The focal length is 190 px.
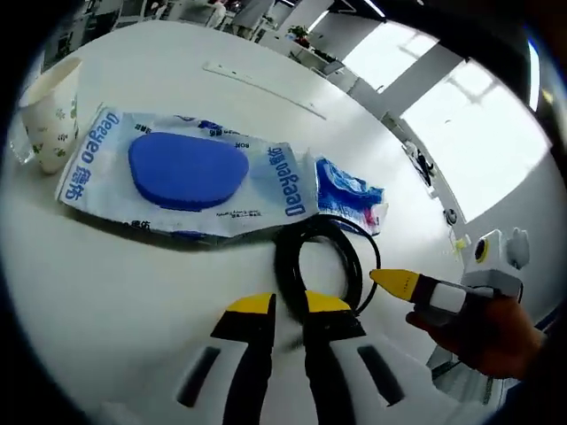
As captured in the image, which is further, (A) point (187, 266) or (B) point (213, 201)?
(B) point (213, 201)

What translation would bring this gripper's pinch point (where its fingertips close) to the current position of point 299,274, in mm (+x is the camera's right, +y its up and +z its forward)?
(10, 2, 14)

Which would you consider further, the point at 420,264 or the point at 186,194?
the point at 420,264

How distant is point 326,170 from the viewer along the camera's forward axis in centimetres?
20.4

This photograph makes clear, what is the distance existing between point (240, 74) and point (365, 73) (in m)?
3.859

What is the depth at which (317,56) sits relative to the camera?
2338 mm

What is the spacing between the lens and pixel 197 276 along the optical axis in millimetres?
108

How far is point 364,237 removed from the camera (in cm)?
23.7

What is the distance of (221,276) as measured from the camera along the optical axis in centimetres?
11.8

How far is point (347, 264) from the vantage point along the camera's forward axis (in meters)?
0.189

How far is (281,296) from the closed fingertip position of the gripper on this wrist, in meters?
0.019

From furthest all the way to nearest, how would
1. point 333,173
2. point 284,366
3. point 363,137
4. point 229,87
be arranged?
point 363,137 → point 229,87 → point 333,173 → point 284,366

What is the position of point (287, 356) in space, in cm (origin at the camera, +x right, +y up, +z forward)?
(-0.1, -10.9, 10.9)

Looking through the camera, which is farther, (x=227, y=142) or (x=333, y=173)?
(x=333, y=173)

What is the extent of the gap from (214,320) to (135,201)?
0.096m

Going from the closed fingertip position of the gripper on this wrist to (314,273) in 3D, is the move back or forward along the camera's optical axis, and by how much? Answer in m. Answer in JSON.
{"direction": "forward", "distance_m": 0.039}

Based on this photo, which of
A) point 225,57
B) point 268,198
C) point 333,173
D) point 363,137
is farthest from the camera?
point 363,137

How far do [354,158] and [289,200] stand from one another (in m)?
0.260

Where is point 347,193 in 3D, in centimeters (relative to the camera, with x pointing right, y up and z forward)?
(7.4, 2.2, 22.6)

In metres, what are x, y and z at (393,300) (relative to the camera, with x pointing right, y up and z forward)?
(0.146, -0.125, 0.209)

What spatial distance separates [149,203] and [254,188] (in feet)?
0.294

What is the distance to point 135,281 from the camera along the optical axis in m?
0.081

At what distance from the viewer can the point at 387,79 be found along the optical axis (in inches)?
93.65

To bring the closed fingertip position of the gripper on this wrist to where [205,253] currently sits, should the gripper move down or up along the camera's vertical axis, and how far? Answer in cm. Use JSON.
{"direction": "up", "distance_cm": 2.1}

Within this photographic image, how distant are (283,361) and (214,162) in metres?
0.168

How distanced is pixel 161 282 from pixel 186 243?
0.034m

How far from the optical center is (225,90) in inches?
9.23
